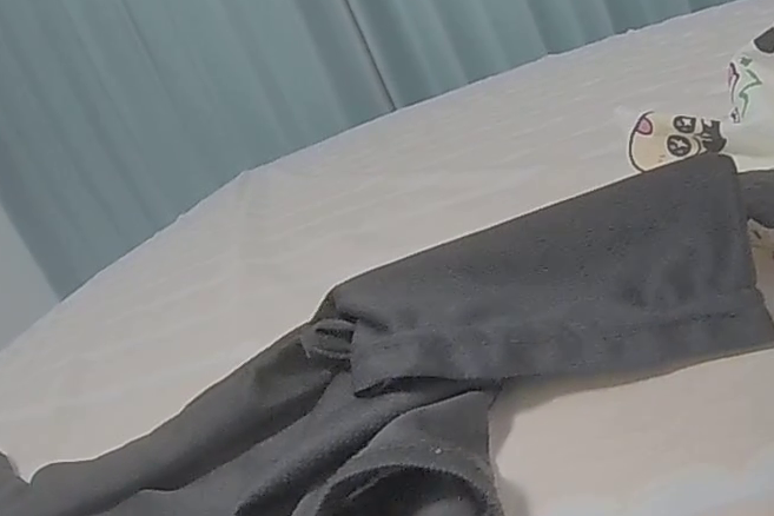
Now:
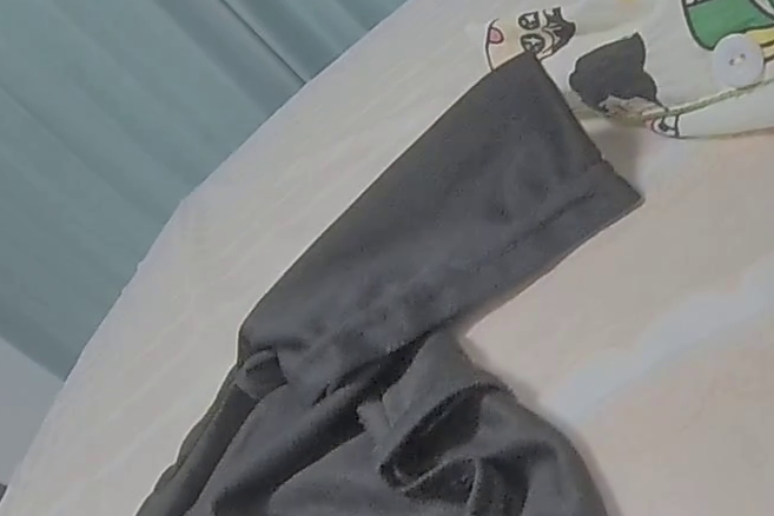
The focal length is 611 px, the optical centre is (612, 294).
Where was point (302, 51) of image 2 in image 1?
[399, 72]
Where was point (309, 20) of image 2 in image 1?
[416, 45]
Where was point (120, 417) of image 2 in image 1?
[121, 353]
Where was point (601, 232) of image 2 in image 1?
[729, 356]
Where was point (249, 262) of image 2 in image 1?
[306, 253]
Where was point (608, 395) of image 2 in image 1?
[707, 509]
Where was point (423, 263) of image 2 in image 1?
[530, 318]
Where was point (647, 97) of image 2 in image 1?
out of view
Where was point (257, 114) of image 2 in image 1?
[339, 119]
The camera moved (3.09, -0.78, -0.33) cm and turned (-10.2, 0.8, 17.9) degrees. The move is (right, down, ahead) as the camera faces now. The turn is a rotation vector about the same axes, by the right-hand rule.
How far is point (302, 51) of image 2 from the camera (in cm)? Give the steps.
Match in image 1: (399, 72)
Lens distortion: too large to triangulate
Estimated depth ~ 135.6 cm
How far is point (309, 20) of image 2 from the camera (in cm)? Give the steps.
Match in image 1: (416, 45)
Lens distortion: too large to triangulate
Estimated depth ~ 131.4 cm
